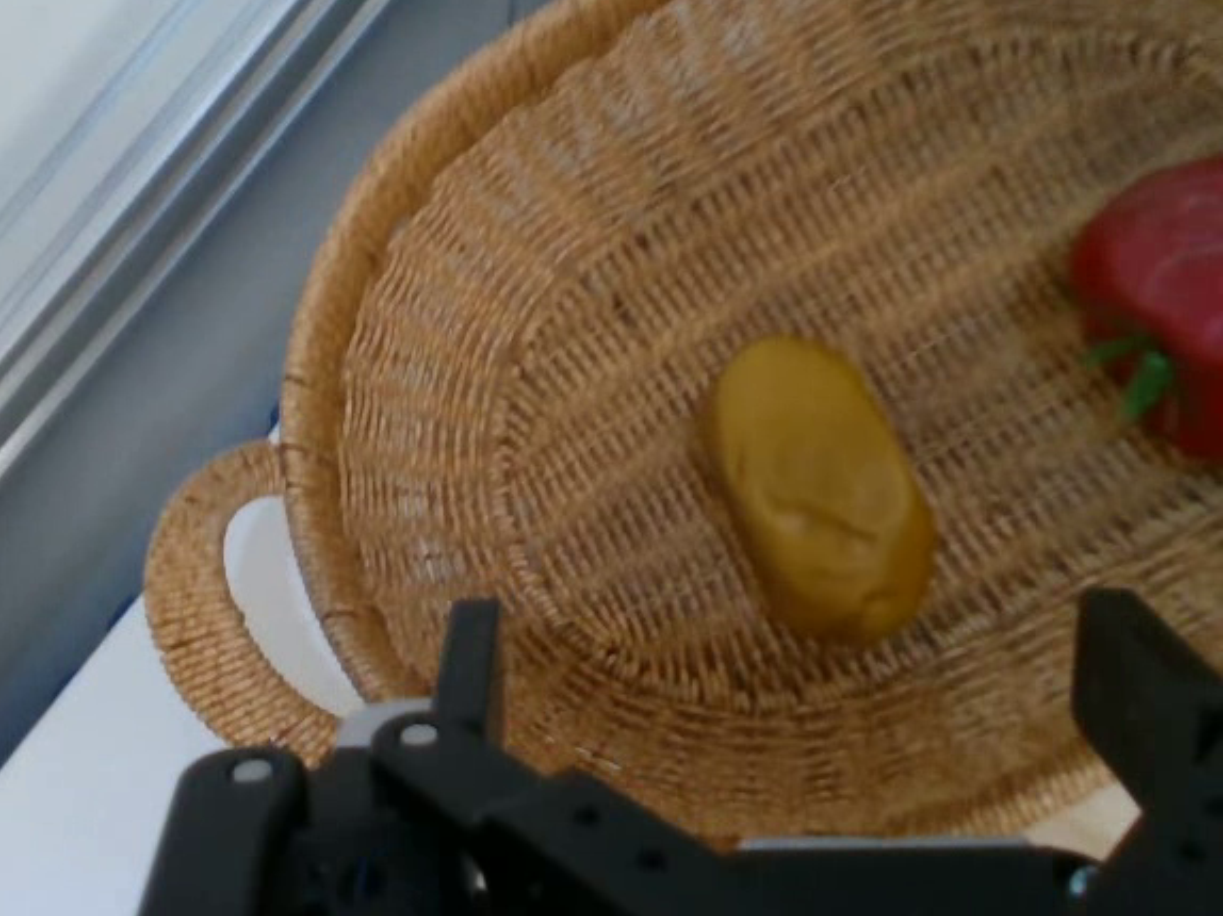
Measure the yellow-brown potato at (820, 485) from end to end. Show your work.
Physical span: about 9.0 cm
Edges: (763, 339), (880, 636)
Span in pixels = sqrt((880 - 763)^2 + (636 - 339)^2) = 319 px
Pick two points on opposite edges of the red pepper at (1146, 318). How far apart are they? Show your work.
Physical span: about 7.0 cm
Edges: (1146, 177), (1146, 424)
Span in pixels = 424 - 177 = 247 px
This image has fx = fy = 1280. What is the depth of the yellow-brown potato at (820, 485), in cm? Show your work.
Distance = focal length * physical span / span in pixels = 1280 * 9.0 / 319 = 36.1 cm
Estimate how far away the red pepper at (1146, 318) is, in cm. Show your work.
Distance = focal length * physical span / span in pixels = 1280 * 7.0 / 247 = 36.3 cm
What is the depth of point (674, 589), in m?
0.406
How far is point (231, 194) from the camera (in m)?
0.594
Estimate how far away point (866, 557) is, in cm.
34.2
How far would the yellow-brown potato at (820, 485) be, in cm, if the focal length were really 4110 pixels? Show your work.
Distance = focal length * physical span / span in pixels = 4110 * 9.0 / 319 = 116.0 cm
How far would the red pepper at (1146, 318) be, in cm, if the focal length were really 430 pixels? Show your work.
Distance = focal length * physical span / span in pixels = 430 * 7.0 / 247 = 12.2 cm
